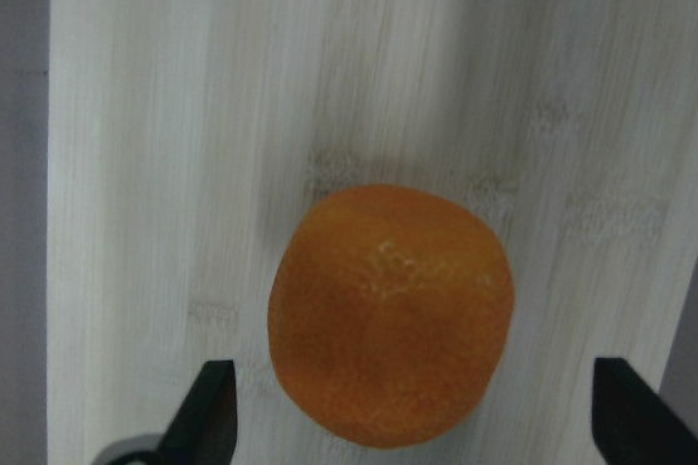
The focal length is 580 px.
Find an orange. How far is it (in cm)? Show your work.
Position in the image: (392, 313)
Edges: (344, 437), (432, 196)
Apparent size = sqrt((432 - 344)^2 + (437 - 196)^2) = 257 px
Physical size ≈ 7.0 cm
Depth = focal length * physical size / apparent size = 580 * 7.0 / 257 = 15.8 cm
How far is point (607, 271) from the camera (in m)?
0.21
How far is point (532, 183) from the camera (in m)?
0.20
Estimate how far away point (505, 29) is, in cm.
18.7
